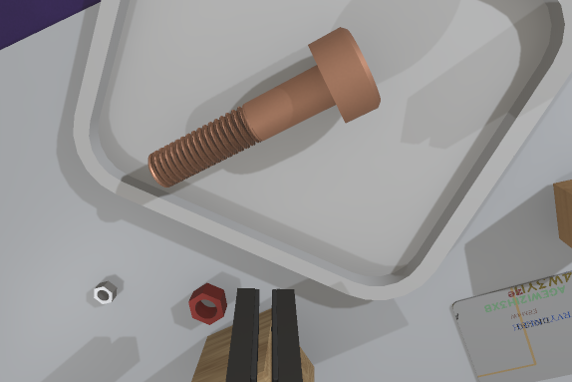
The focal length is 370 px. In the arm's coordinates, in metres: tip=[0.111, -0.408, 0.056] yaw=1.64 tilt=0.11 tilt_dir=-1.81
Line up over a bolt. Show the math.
Bolt: at (276, 110)
Where the gripper would land: (278, 231)
Offset right in the picture ≈ -0.001 m
Offset up in the picture ≈ 0.059 m
Picture right, in the arm's axes = (cos(yaw), sin(yaw)) = (cos(1.64), sin(1.64)) = (-0.069, 0.998)
Picture up, in the arm's axes = (-sin(yaw), cos(yaw)) = (-0.998, -0.069)
Move = offset right × picture right + offset up × picture up = -0.001 × (-0.069, 0.998) + 0.059 × (-0.998, -0.069) = (-0.059, -0.005) m
Target = tip + move = (0.111, -0.408) + (-0.059, -0.005) = (0.052, -0.413) m
Length of the move = √((-0.059)² + (-0.005)²) = 0.059 m
Lined up before the move (within 0.02 m)? 0.059 ≥ 0.02, so no
